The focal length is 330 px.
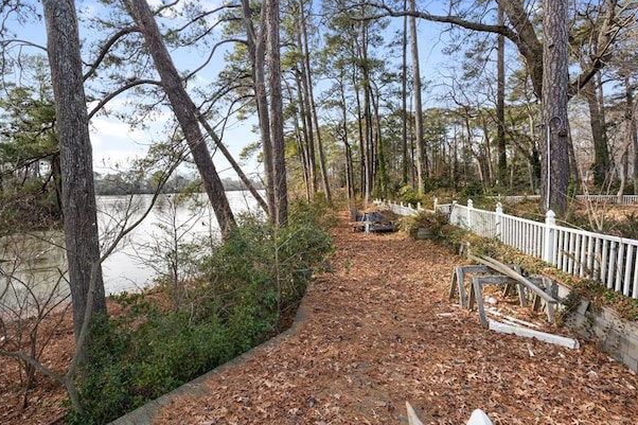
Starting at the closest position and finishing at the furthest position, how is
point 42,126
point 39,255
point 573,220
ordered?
1. point 39,255
2. point 573,220
3. point 42,126

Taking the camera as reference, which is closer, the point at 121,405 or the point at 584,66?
the point at 121,405

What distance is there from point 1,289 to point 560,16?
9150 millimetres

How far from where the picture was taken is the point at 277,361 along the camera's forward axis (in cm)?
303

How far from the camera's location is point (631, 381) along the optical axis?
2813 mm

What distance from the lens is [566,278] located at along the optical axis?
398cm

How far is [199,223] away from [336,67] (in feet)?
52.8

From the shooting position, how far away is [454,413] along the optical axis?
231 centimetres

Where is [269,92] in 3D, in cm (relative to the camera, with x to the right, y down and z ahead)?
(-101, -246, 671)

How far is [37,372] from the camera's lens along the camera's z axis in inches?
155

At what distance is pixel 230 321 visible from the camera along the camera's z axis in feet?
10.9

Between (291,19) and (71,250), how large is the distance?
12.8 metres

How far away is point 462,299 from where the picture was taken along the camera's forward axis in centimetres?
431

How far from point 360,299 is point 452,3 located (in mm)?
6922

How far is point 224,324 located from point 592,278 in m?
4.02

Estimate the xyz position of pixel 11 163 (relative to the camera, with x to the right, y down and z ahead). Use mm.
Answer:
(-5223, -827, 5483)

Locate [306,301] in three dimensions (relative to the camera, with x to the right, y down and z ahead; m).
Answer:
(-0.17, 1.24, 4.57)

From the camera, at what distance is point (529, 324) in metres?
3.74

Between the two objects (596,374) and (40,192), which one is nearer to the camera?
(596,374)

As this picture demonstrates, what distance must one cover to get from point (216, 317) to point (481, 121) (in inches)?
731

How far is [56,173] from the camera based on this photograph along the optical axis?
5.08 m

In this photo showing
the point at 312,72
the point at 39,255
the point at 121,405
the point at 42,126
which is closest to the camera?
the point at 121,405

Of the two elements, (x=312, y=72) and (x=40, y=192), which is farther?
(x=312, y=72)
